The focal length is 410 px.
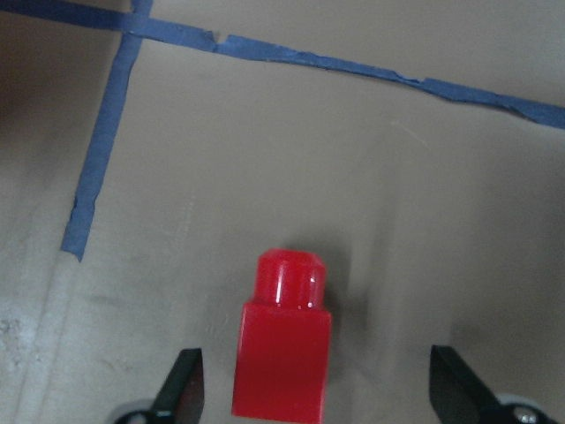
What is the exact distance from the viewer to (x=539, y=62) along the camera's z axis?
7.31 inches

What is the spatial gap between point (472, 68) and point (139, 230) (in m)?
0.165

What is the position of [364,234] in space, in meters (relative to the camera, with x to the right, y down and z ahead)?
(0.034, 0.010, 0.178)

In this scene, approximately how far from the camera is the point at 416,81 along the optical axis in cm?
18.5

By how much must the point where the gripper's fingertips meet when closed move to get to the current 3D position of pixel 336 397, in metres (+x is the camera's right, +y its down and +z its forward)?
(0.010, 0.020, 0.011)

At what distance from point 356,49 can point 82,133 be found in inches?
5.04

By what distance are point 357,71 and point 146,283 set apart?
13.1 cm

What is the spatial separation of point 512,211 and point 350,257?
0.074 metres

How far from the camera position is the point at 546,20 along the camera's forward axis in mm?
188

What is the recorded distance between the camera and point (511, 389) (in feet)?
0.561

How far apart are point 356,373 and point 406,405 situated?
24 mm

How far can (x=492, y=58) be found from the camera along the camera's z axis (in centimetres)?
18.6

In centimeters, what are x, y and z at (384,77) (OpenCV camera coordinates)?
(4.5, -6.1, 18.5)

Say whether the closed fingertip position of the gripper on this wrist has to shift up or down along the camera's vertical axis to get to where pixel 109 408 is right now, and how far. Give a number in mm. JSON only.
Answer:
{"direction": "down", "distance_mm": 24}

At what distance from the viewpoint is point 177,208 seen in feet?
0.585

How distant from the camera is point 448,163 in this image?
18.1cm

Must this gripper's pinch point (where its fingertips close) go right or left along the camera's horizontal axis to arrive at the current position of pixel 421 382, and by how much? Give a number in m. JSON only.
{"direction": "right", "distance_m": 0.046}

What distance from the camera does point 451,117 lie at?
0.600 feet

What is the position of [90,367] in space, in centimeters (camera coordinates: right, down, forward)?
(-8.1, 6.5, 17.2)

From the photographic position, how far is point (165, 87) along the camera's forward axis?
0.184m

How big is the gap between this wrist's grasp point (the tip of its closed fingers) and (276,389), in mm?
25

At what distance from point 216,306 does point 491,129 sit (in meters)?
0.144
